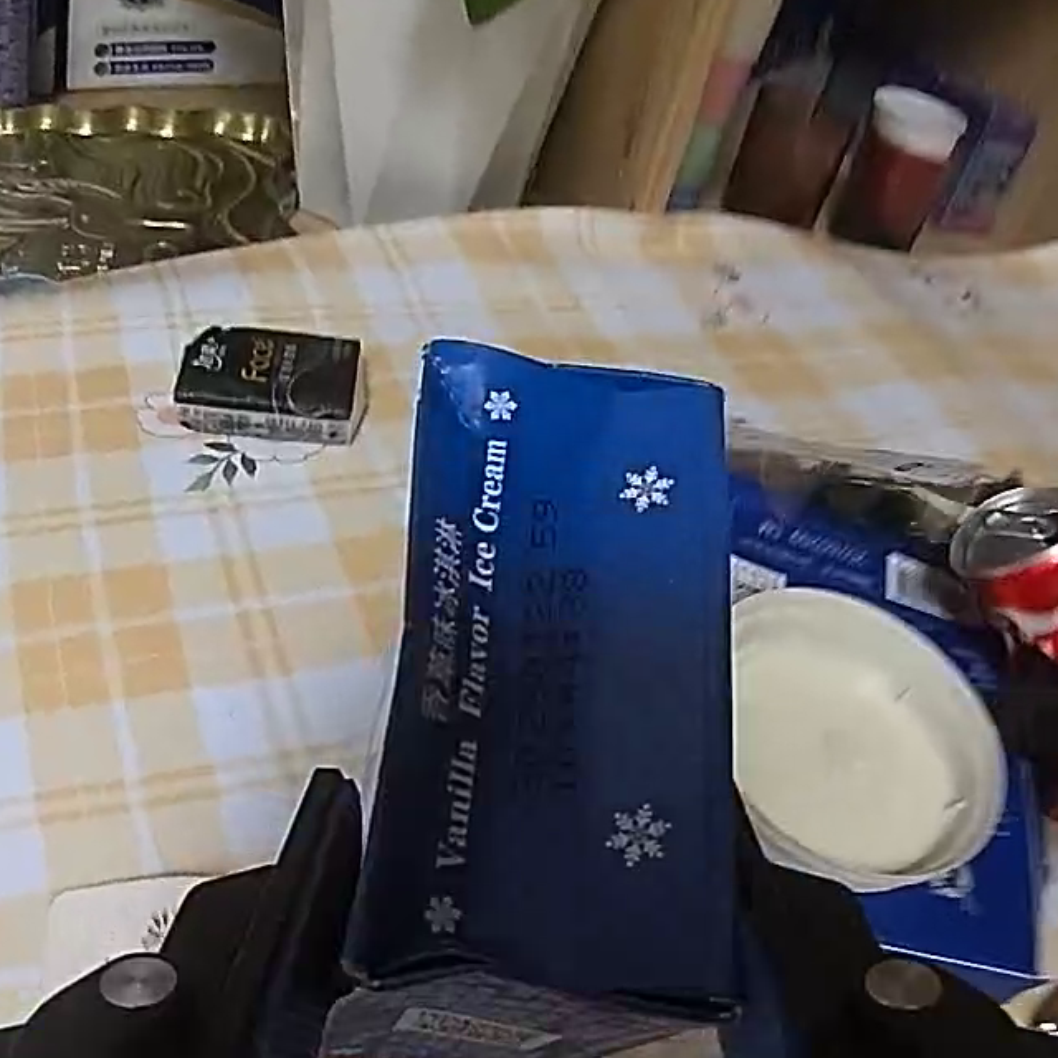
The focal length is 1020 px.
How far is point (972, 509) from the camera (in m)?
0.293
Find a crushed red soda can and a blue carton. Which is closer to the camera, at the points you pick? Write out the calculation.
Crushed red soda can: pixel (1038, 559), depth ≈ 26.5 cm
Blue carton: pixel (552, 895), depth ≈ 9.0 cm
Comparison: 9.0 < 26.5
Answer: blue carton
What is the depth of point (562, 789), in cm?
9.6
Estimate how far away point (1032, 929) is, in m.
0.232
